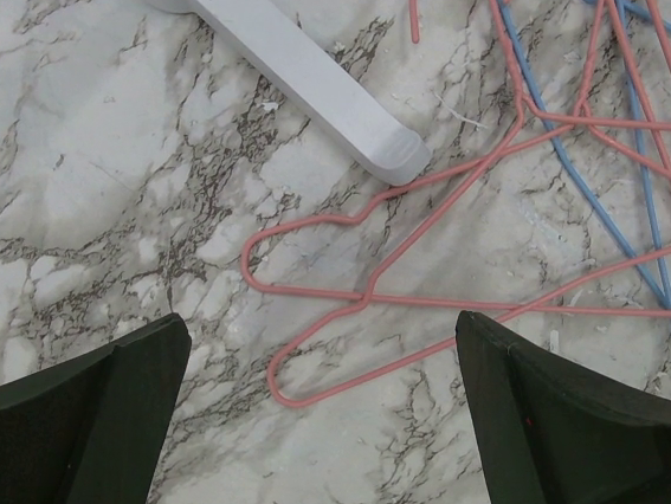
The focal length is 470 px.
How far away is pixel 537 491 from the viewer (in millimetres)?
88

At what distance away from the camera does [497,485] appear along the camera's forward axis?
0.367ft

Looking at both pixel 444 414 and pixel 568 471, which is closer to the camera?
pixel 568 471

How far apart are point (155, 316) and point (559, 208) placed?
25.6 cm

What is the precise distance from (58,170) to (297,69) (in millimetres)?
152

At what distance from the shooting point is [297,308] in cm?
28.0

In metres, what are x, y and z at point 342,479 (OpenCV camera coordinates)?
(0.004, 0.139, 0.279)

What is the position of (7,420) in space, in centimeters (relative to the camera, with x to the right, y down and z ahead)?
(-4.9, 2.5, 6.9)

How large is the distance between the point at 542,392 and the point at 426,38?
25.6 centimetres

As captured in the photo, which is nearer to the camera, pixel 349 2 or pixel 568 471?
pixel 568 471

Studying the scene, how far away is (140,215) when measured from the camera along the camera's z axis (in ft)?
0.91

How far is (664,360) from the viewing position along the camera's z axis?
0.29 metres

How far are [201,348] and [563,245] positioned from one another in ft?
0.76

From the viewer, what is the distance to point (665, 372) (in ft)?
0.95

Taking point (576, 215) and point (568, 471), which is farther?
point (576, 215)

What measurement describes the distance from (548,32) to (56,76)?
0.30 meters

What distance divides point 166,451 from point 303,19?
0.27 m

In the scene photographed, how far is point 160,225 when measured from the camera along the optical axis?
0.28 meters

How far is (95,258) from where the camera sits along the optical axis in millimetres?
274

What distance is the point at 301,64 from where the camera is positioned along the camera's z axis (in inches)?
10.32

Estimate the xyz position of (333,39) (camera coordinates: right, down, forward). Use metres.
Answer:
(-0.001, -0.129, 0.284)
